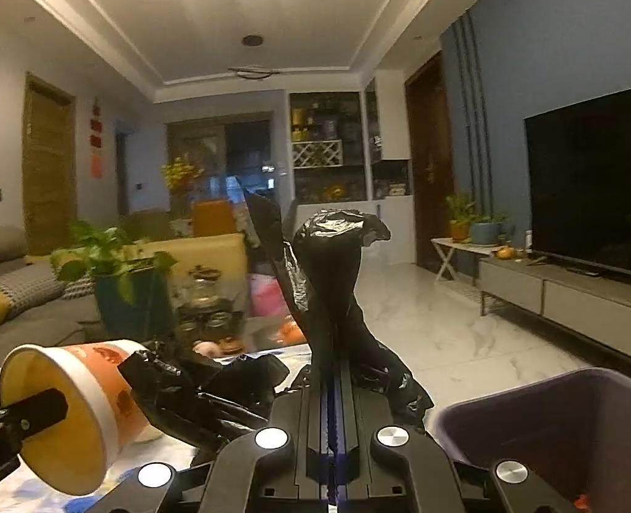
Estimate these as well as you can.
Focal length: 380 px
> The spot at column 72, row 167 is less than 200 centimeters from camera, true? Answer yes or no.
no
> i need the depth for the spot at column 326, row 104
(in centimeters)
I'd say 502.0 centimeters.
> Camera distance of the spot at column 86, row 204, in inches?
136.4 inches.
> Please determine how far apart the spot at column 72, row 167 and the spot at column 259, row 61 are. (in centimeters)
About 257.7 centimeters.
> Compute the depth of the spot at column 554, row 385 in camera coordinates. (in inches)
Maybe 12.8 inches.
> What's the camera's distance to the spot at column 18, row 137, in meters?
I'd estimate 2.204 meters.
